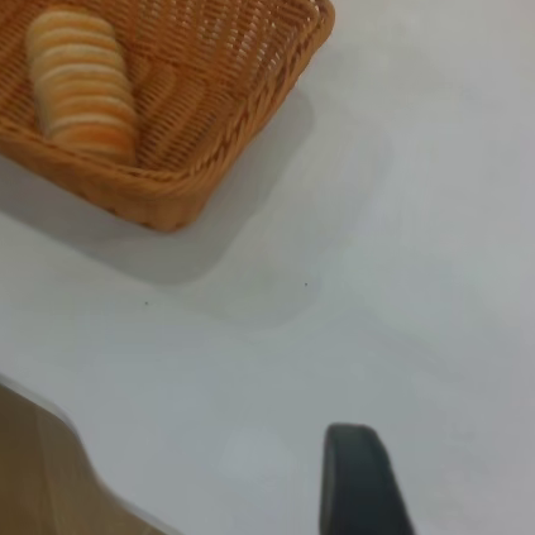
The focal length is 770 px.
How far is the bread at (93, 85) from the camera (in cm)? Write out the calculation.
True size ~ 6.0 cm
Edge pixels: (36, 97), (126, 79)
Size in the image = sqrt((126 - 36)**2 + (97 - 79)**2) = 92 px
Depth = focal length * true size / size in the image = 770 * 6.0 / 92 = 50.2 cm
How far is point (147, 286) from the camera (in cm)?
48.7
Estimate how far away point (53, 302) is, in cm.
47.8
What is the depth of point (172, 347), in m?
0.467
